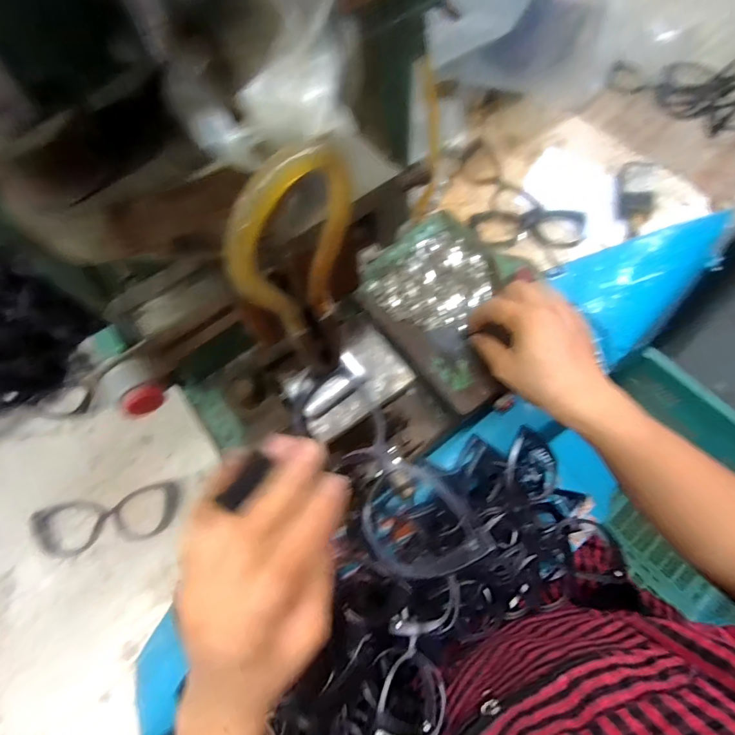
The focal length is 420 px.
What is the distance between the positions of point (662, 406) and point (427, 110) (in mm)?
1027

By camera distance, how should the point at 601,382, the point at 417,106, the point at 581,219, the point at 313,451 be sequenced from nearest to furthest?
1. the point at 313,451
2. the point at 601,382
3. the point at 417,106
4. the point at 581,219

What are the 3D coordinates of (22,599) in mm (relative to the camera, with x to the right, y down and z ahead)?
(-350, 235, 428)

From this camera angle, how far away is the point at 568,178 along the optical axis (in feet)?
2.315

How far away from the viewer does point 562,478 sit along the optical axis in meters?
0.578

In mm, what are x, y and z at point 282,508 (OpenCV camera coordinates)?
(-43, 72, 215)

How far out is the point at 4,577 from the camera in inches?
17.23

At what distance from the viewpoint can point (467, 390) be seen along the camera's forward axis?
400 mm

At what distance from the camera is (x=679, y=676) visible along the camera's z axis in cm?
23.6

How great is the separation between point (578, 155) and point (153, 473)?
0.813m

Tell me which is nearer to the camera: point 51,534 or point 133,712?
point 133,712

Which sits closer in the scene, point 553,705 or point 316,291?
point 316,291

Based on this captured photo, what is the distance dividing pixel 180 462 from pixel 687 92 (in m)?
1.195

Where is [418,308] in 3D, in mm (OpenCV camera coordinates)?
(53, -62, 445)

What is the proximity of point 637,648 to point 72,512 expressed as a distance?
525 millimetres

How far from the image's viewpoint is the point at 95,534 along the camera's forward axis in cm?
45.0

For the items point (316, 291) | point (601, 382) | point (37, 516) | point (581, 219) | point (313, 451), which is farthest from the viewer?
point (581, 219)

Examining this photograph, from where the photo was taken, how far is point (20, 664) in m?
0.405

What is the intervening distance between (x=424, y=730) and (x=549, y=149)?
0.841 m

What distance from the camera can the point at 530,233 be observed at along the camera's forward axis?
59.8 centimetres

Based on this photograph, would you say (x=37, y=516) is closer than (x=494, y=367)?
No

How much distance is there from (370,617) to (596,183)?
68.3cm

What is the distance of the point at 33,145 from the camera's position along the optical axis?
0.112m
